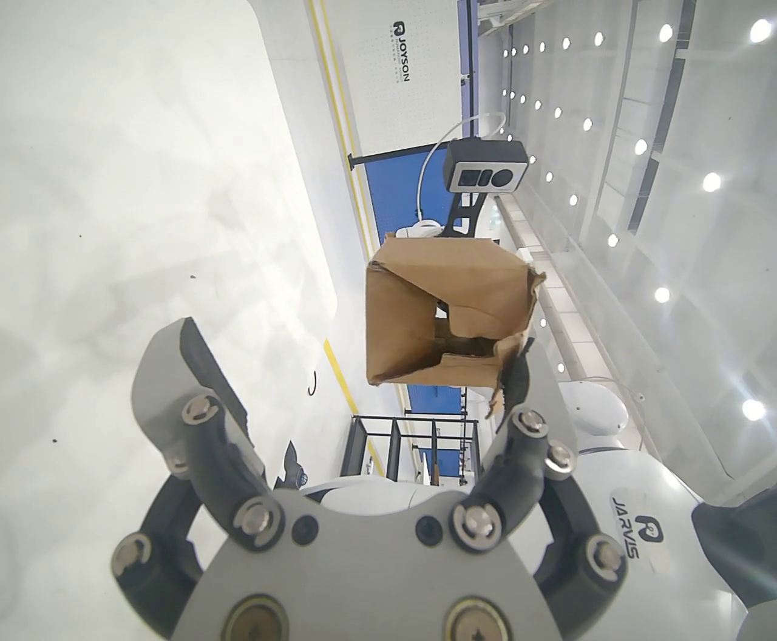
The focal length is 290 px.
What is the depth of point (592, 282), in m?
4.896
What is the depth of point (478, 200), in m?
0.297
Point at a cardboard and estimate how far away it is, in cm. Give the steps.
Position in the image: (487, 286)
Opposite edges: (366, 309), (530, 315)
Size in the image = √((530 − 366)² + (315 − 309)²) = 164 px
Actual size ≈ 8.1 cm
Depth = focal length × actual size / size in the image = 290 × 8.1 / 164 = 14.3 cm
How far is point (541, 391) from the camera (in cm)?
9.4
